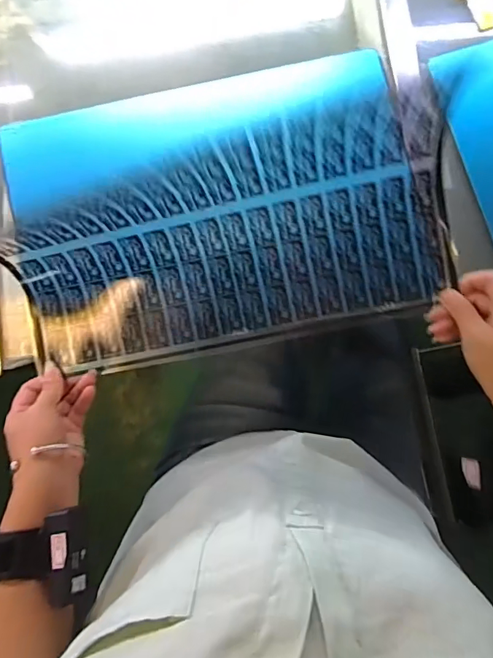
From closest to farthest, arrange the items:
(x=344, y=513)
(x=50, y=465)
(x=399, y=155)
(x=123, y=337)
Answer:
(x=344, y=513)
(x=399, y=155)
(x=50, y=465)
(x=123, y=337)

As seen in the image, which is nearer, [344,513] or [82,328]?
[344,513]

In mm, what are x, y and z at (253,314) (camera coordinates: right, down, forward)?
(8, -17, 485)

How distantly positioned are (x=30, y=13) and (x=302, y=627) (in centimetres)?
64.7

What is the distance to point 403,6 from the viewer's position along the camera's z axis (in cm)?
50.3

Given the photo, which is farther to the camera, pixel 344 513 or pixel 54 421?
pixel 54 421

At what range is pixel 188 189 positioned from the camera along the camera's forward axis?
1.380 feet

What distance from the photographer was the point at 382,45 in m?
0.500

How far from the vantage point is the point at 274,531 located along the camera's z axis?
11.68 inches

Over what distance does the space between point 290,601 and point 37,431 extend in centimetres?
30.5

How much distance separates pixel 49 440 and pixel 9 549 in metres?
0.092

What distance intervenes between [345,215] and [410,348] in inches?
27.45

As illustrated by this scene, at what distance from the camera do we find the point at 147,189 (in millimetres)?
416

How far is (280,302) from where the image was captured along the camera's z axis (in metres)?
0.482

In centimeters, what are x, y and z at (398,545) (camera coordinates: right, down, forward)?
(9.9, 13.8, 30.2)

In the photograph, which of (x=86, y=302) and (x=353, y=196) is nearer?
(x=353, y=196)

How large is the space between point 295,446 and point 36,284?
319mm

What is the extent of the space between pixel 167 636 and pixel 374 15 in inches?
24.25

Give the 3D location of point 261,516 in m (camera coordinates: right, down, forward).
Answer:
(0.011, 0.121, 0.312)

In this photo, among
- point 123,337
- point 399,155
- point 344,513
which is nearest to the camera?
point 344,513

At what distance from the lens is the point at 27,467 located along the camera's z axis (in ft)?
1.456

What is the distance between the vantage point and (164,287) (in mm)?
491

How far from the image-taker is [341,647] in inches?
9.70
